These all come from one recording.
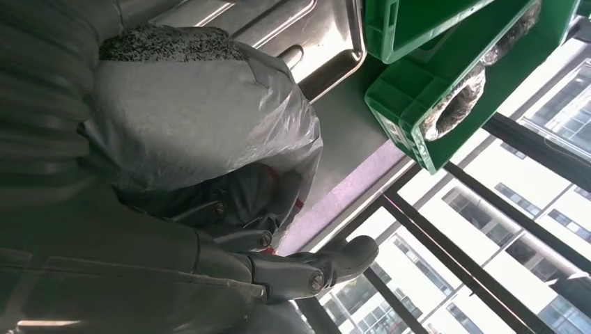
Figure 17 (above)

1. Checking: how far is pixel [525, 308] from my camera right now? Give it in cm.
Roughly 170 centimetres.
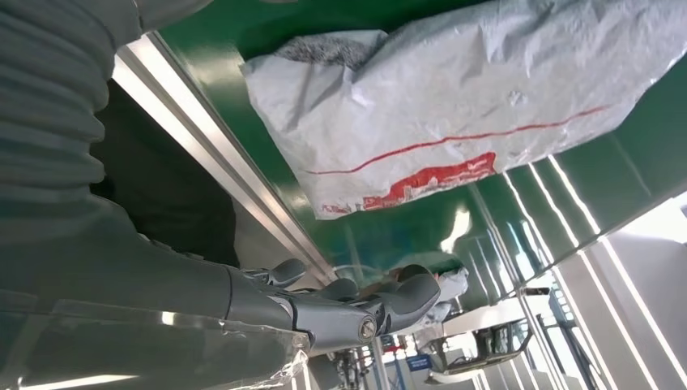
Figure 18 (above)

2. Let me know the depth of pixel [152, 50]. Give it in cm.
Roughly 22 centimetres.
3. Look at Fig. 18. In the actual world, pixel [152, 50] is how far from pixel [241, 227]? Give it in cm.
Roughly 73 centimetres.
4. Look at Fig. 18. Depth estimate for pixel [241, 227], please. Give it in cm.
Roughly 92 centimetres.
